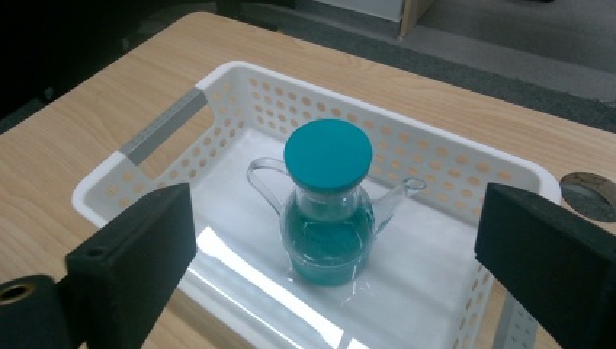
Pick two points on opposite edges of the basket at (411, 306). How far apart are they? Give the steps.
Actual span ≈ 26.8 cm
Opposite edges: (115, 152), (490, 289)
Span in pixels = √((490 - 115)² + (289 - 152)²) = 399 px
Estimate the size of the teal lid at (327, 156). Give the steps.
Actual span ≈ 4.3 cm
Opposite edges: (284, 156), (371, 156)
Span in pixels = 371 - 284 = 87 px
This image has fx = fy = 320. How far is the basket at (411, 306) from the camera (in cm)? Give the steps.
Depth = focal length × actual span / span in pixels = 320 × 26.8 / 399 = 21.5 cm
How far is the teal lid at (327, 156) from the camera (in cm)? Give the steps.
Depth = focal length × actual span / span in pixels = 320 × 4.3 / 87 = 15.8 cm
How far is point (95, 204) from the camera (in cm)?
21.1
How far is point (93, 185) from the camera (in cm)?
21.0
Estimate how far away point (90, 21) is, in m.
1.341
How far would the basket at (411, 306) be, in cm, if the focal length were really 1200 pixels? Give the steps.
Depth = focal length × actual span / span in pixels = 1200 × 26.8 / 399 = 80.6 cm
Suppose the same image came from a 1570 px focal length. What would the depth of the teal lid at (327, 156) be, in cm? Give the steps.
Depth = focal length × actual span / span in pixels = 1570 × 4.3 / 87 = 77.6 cm
